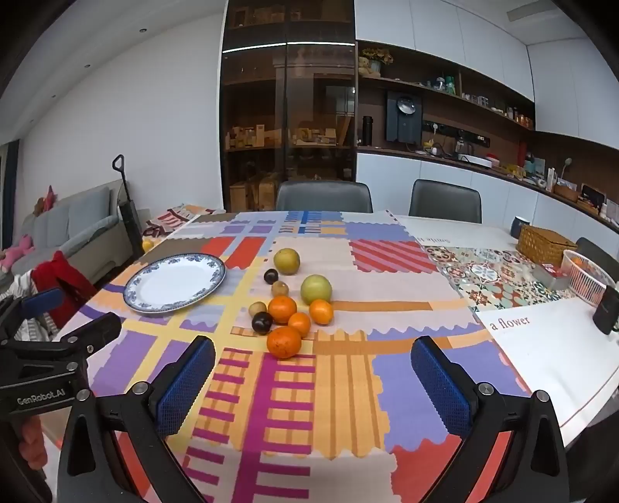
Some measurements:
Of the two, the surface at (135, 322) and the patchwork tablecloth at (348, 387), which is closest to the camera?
the patchwork tablecloth at (348, 387)
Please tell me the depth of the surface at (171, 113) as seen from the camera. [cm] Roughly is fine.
about 138 cm
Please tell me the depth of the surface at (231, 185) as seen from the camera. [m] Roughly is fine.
about 1.47 m
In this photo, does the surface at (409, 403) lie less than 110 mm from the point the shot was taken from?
no
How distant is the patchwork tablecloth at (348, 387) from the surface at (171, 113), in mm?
about 2138 mm
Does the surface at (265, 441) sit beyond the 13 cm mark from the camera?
yes
